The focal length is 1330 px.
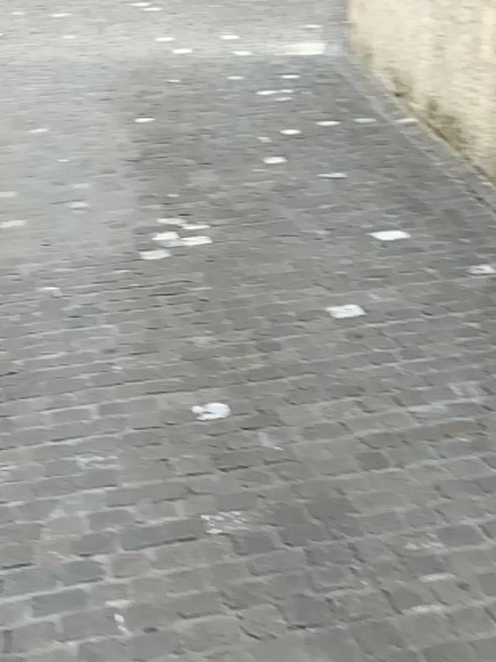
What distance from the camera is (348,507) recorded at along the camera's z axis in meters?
3.11

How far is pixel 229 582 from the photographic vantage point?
2.82 metres

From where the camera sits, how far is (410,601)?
271 centimetres

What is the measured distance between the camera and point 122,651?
2598 millimetres

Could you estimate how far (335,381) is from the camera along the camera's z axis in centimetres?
382

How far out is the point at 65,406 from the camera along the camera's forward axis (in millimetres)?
3755

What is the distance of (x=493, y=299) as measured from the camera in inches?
173

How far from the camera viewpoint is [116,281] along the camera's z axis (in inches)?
185

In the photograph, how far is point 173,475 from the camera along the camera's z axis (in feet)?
10.9
